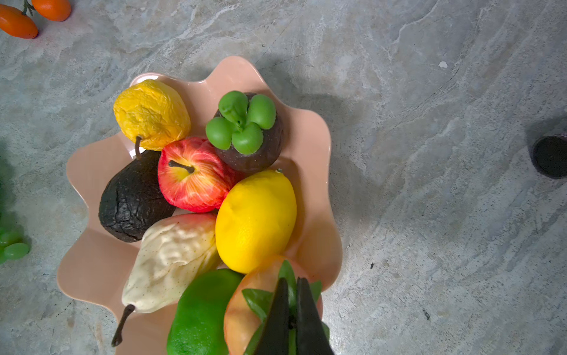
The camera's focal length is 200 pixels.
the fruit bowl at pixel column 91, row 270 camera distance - 18.0 centimetres
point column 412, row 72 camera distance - 21.8 centimetres
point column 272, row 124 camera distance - 14.5 centimetres
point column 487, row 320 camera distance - 17.5 centimetres
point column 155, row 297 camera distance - 13.7 centimetres
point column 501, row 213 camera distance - 18.6 centimetres
